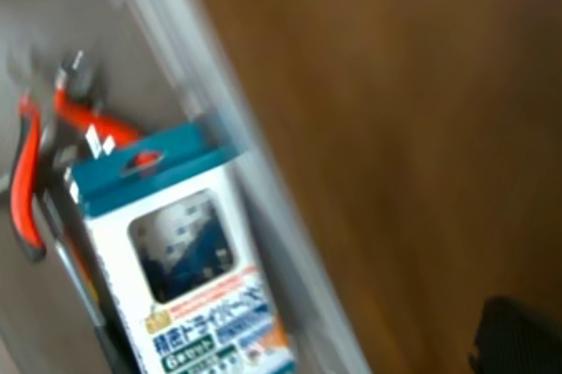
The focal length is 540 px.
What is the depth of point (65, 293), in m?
0.308
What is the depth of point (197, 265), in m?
0.276
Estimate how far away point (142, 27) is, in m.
0.302
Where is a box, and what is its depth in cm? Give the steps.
Position in the image: (157, 195)
Endpoints: (116, 307), (255, 256)
Span in the image = √((255 - 116)² + (307 - 256)²) = 148 px
True span ≈ 7.7 cm
Depth = focal length × true span / span in the image = 540 × 7.7 / 148 = 28.1 cm
